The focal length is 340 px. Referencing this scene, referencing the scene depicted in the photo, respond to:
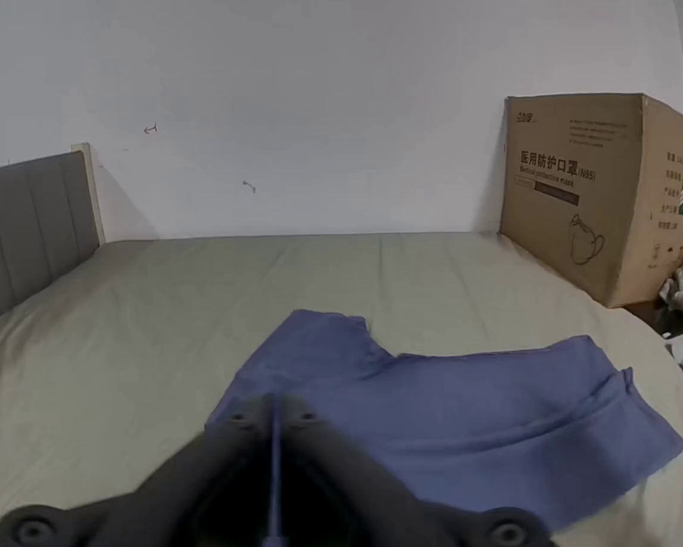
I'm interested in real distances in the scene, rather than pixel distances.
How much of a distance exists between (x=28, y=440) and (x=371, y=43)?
1263 mm

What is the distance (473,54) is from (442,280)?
0.792 metres

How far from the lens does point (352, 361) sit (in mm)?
515

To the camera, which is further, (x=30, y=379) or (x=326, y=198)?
(x=326, y=198)

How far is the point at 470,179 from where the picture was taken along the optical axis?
1.139 metres

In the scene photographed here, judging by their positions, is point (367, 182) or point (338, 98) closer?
point (338, 98)

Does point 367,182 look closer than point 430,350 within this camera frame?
No

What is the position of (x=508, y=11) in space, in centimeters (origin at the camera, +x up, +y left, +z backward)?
(89.5, -65.7, -88.1)

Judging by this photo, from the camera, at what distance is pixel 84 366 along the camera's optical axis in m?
0.438

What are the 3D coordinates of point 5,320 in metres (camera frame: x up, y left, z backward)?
(-0.130, 0.754, -0.501)

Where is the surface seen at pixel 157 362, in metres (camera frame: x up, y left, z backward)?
(-0.151, 0.291, -0.479)

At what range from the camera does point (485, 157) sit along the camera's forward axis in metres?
1.111

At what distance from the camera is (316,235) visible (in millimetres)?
1127

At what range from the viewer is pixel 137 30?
0.782 metres

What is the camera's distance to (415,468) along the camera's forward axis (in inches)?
13.69

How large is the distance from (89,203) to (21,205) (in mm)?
343

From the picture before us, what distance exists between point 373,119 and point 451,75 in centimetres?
32.0

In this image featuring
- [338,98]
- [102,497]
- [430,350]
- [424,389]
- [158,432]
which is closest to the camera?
[102,497]

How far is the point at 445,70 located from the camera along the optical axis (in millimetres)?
970

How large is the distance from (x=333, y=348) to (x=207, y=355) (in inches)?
8.15

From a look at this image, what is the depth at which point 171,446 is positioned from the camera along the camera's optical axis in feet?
1.115

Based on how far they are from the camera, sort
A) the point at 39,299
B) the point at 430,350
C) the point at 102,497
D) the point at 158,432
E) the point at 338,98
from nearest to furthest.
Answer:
the point at 102,497 < the point at 158,432 < the point at 430,350 < the point at 39,299 < the point at 338,98

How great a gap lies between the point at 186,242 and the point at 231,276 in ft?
1.203
